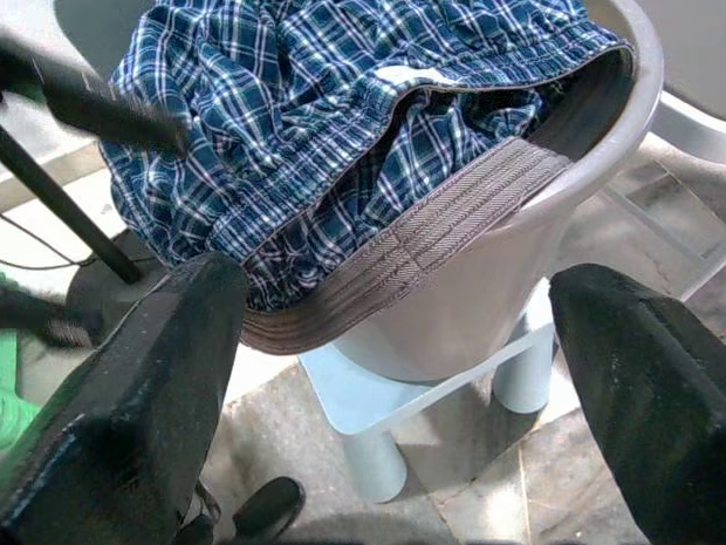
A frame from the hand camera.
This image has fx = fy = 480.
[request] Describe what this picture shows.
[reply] Blue plaid shorts with an elastic waistband hang over a pale bucket-like container on a light blue stool, with two dark gripper fingers in front and a marble-look tiled floor below.
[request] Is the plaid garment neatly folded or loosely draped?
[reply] It is loosely draped over the rim of the container, with its waistband hanging open.
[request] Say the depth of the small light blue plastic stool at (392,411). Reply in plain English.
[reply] The small light blue plastic stool at (392,411) sits about 48.0 cm away.
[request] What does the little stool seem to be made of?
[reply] The stool seems to be made of plastic.
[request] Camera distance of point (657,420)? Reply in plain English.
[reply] It's 6.8 cm away.
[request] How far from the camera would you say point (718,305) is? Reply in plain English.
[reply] Approximately 78.2 cm.
